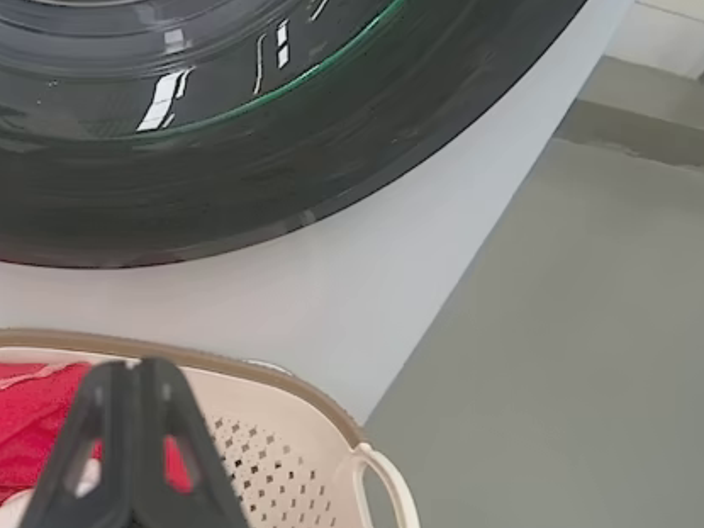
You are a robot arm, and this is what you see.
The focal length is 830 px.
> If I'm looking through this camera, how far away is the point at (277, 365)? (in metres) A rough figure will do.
Roughly 0.60 m
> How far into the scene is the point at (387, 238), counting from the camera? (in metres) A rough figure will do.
Roughly 0.55 m
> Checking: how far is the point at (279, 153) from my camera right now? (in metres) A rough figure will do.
Roughly 0.44 m
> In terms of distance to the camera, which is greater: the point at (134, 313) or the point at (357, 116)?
The point at (134, 313)
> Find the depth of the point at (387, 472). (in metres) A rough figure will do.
Roughly 0.53 m
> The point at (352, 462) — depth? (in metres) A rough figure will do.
Roughly 0.56 m
